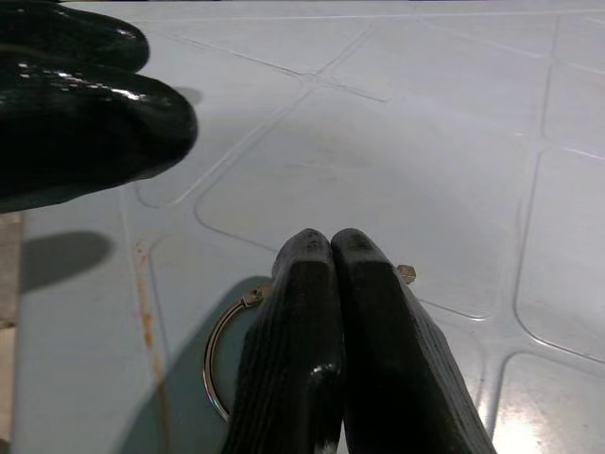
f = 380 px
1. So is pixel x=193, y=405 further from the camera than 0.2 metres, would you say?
no
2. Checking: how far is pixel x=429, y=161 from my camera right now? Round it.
roughly 0.17 metres
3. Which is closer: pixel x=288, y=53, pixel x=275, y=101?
pixel x=275, y=101
